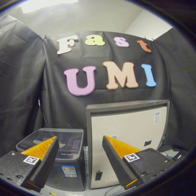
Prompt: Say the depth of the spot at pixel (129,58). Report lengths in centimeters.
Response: 87.3 centimeters.

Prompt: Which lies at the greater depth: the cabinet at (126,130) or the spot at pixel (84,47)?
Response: The spot at pixel (84,47).

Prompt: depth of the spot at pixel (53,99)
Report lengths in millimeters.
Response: 771 millimeters.

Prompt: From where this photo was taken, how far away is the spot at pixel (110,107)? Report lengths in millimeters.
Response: 304 millimeters.

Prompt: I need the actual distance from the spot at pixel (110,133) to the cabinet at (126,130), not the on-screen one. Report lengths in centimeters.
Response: 6.6 centimeters.

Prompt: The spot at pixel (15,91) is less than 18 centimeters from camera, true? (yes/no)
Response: No.

